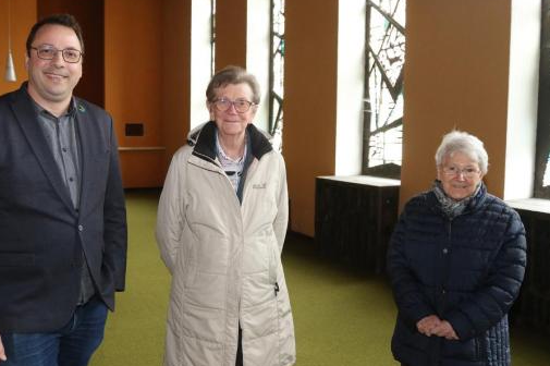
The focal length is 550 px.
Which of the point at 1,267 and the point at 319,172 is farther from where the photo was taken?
the point at 319,172

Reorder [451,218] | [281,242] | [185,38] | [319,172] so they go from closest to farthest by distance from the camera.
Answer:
[451,218], [281,242], [319,172], [185,38]

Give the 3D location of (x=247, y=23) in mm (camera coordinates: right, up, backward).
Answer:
(-395, 2315, -7939)

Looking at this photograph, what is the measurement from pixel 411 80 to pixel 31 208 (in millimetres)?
4074

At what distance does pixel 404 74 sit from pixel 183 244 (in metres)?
3.67

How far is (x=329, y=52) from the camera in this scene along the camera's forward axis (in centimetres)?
611

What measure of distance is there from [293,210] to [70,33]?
550 centimetres

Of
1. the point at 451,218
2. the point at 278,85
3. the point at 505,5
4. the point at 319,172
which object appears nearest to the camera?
the point at 451,218

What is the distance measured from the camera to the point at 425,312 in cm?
187

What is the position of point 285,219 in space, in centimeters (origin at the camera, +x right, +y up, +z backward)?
(4, -15, -230)

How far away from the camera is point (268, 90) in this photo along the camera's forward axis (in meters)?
8.16

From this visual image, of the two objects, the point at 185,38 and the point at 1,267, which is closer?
the point at 1,267

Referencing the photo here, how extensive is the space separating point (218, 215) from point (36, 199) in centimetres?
60

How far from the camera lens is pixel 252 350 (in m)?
1.93

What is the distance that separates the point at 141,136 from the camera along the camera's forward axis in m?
11.2

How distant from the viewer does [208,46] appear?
10053 mm

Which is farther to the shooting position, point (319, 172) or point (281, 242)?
point (319, 172)

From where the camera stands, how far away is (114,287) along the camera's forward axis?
186cm

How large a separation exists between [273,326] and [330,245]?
379 cm

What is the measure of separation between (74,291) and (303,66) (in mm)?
5322

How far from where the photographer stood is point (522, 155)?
167 inches

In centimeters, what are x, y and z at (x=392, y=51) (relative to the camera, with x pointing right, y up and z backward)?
(122, 137, -573)

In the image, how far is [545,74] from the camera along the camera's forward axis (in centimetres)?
421
